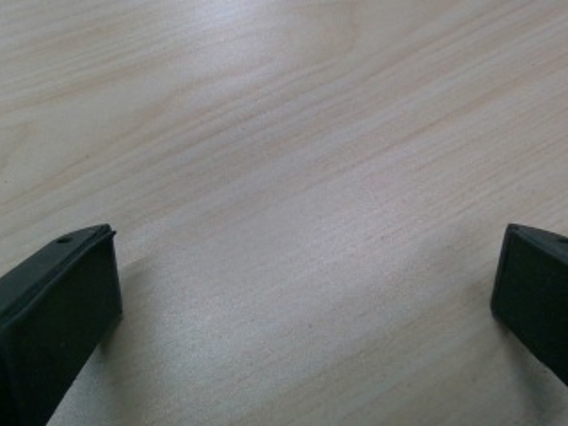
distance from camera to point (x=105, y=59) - 13.7 centimeters
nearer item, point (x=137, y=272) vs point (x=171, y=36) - point (x=137, y=272)
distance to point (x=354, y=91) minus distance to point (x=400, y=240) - 2.5 centimeters
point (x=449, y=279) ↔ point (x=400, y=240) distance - 1.6 centimeters
